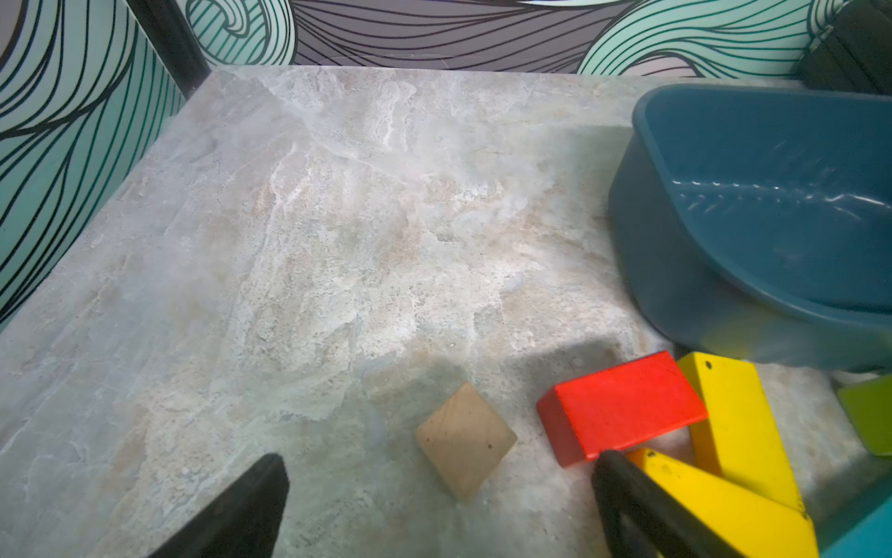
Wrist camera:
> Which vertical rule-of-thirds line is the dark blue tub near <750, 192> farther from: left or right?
left
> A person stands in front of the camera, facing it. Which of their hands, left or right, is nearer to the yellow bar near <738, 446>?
left
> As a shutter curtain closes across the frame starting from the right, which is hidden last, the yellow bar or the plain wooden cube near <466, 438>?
the plain wooden cube
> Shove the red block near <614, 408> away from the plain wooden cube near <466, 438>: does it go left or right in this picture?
right
